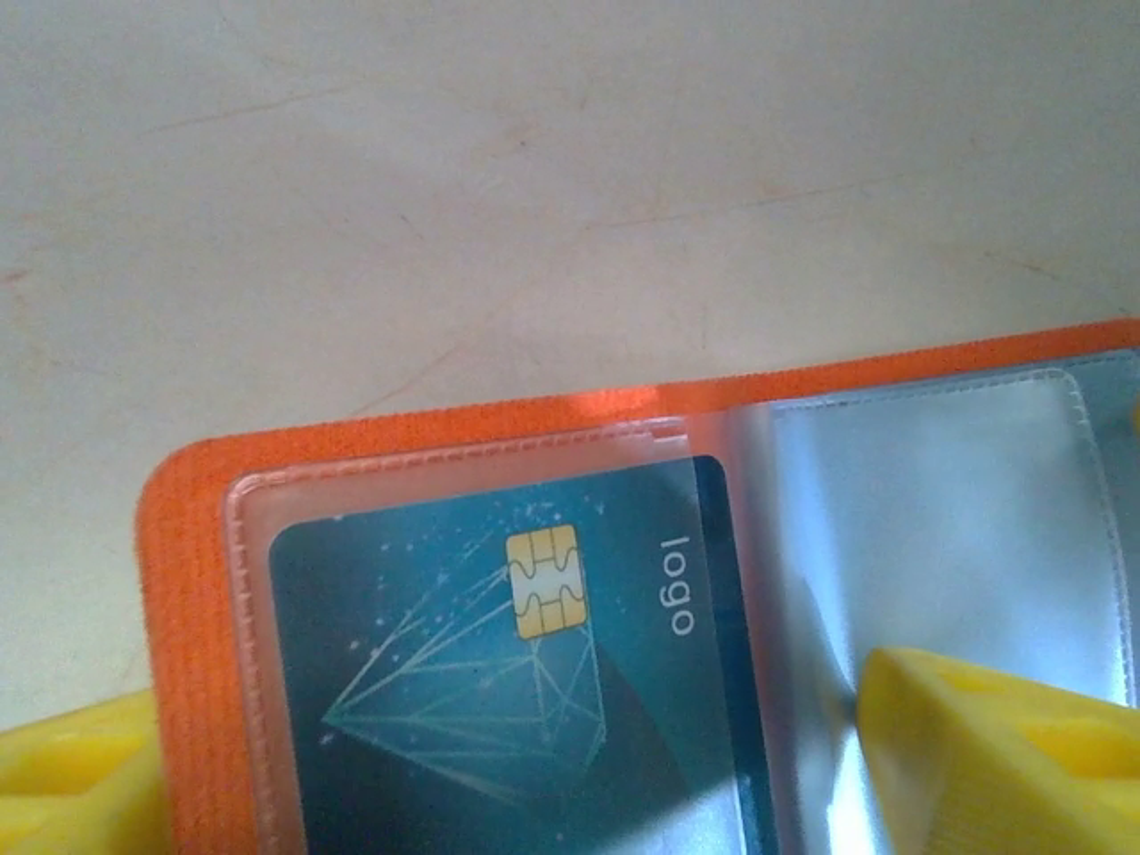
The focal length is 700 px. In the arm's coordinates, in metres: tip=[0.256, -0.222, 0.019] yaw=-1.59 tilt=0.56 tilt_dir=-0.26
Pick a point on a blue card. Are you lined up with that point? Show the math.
Blue card: pixel (517, 663)
Spot straight below the gripper: (582, 687)
Error right in the image ≈ -0.010 m
Error up in the image ≈ 0.009 m
Image right, in the arm's axes = (cos(yaw), sin(yaw)) = (cos(-1.59), sin(-1.59)) = (-0.019, -1.000)
Image up, in the arm's axes = (-sin(yaw), cos(yaw)) = (1.000, -0.019)
Move = error right · image right + error up · image up = -0.010 · (-0.019, -1.000) + 0.009 · (1.000, -0.019) = (0.009, 0.010) m
Target = tip + move = (0.256, -0.222) + (0.009, 0.010) = (0.265, -0.212) m
Length of the move = √(0.009² + 0.010²) = 0.013 m
Lined up (within 0.02 m)? 0.013 < 0.02, so yes
